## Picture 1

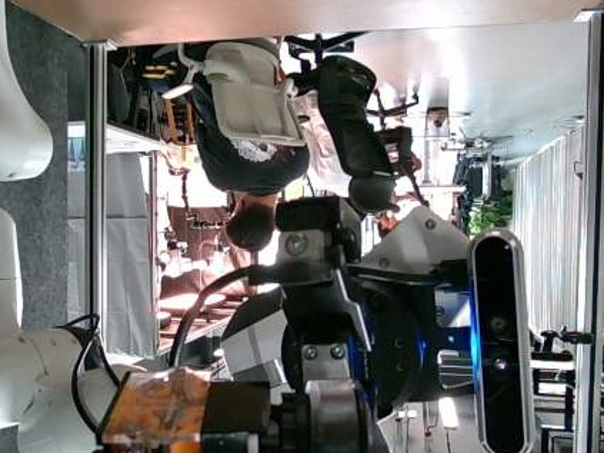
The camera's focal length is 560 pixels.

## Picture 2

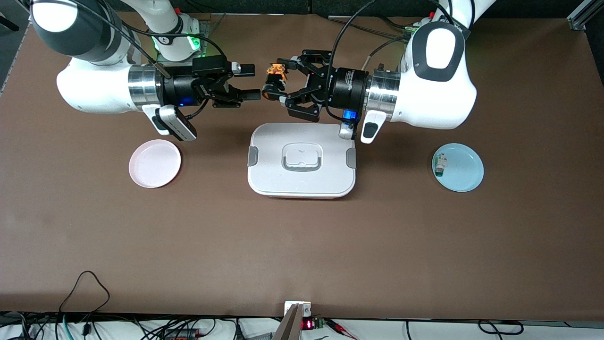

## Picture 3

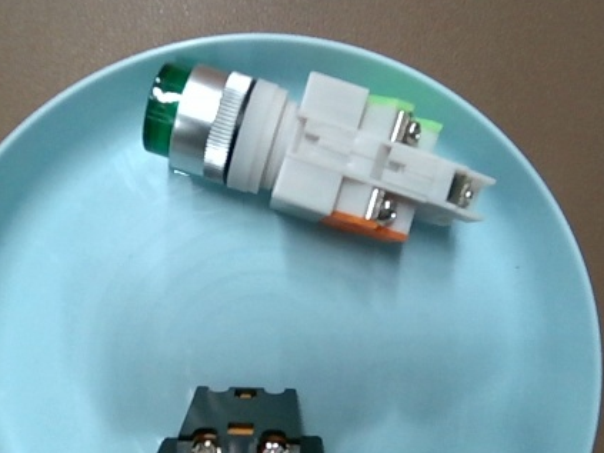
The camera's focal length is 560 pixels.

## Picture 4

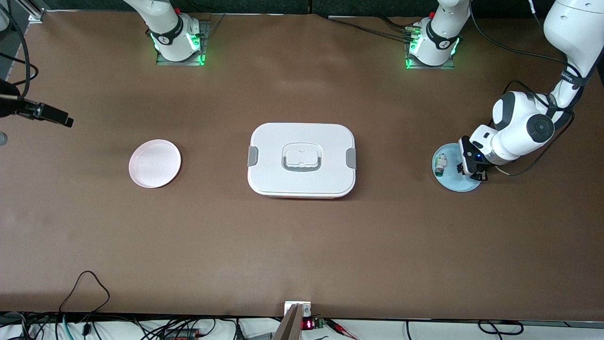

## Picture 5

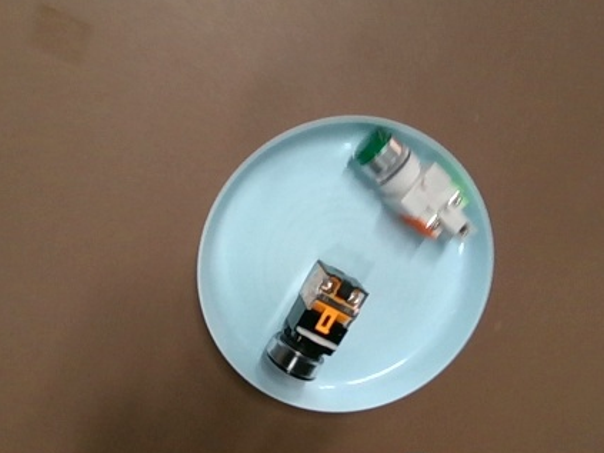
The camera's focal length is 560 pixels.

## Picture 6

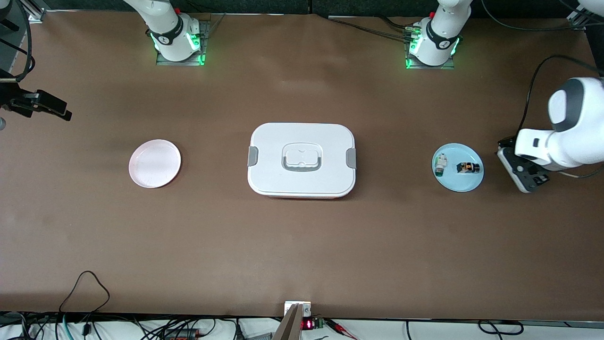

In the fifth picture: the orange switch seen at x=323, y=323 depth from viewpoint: 0.32 m.
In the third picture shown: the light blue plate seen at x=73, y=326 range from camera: 0.16 m.
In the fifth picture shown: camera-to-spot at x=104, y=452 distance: 0.34 m.
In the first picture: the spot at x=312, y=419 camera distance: 0.14 m.
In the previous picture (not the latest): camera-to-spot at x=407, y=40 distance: 0.34 m.
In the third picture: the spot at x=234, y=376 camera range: 0.16 m.
